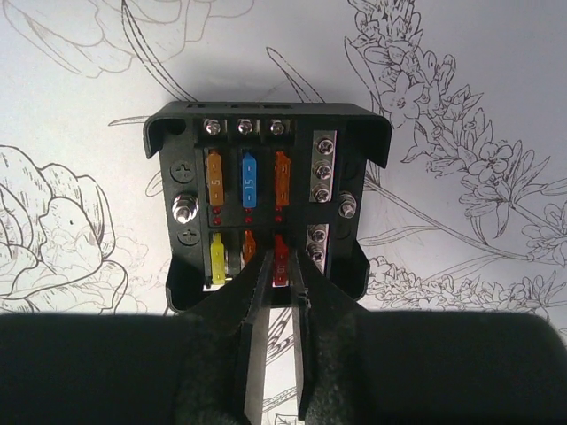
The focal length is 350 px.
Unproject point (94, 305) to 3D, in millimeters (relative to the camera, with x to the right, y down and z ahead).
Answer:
(-101, 48, 181)

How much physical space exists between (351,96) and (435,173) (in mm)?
61

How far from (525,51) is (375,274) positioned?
5.12 inches

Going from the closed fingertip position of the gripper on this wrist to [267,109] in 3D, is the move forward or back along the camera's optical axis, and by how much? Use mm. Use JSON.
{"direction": "back", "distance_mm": 19}

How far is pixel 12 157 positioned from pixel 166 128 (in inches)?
2.84

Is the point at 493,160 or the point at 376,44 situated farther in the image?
the point at 493,160

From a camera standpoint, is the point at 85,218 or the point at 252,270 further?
the point at 85,218

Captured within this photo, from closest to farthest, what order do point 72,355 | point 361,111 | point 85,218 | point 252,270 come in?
1. point 72,355
2. point 252,270
3. point 361,111
4. point 85,218

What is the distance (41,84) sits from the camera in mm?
134

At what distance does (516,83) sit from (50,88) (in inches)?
8.00

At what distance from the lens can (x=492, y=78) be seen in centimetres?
15.9

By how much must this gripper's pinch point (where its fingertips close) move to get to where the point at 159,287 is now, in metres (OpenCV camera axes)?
(-0.061, 0.020, 0.033)

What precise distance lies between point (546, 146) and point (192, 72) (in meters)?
0.18

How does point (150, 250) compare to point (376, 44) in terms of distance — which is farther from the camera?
point (150, 250)

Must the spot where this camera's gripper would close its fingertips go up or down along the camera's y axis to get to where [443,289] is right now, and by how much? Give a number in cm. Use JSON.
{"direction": "down", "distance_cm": 2.8}

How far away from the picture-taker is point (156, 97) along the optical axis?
14.2 cm

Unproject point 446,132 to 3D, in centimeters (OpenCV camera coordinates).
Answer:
(7.8, -4.0, 16.7)

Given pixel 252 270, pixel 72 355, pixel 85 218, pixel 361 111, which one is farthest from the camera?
pixel 85 218

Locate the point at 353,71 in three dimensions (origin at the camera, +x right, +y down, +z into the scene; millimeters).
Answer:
(29, -62, 149)

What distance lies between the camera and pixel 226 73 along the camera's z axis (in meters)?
0.14

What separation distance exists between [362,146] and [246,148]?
0.159 feet

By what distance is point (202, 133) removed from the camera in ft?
0.43

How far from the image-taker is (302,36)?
140 millimetres

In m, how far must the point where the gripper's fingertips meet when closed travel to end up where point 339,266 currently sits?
0.04

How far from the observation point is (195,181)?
0.455 feet

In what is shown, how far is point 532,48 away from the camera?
15.6 cm

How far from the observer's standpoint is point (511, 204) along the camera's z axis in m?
0.19
